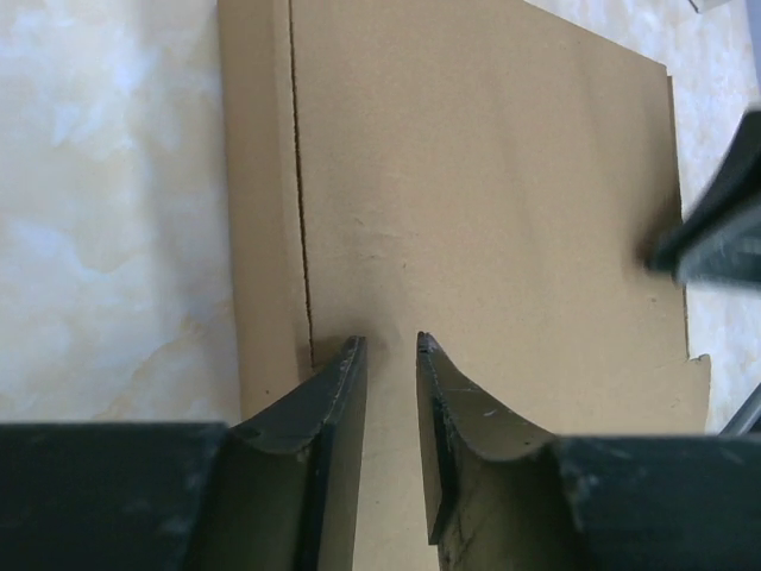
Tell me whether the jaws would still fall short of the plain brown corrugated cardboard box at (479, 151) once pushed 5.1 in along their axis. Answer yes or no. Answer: No.
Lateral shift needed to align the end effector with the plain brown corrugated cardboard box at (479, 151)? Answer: 1.4 in right.
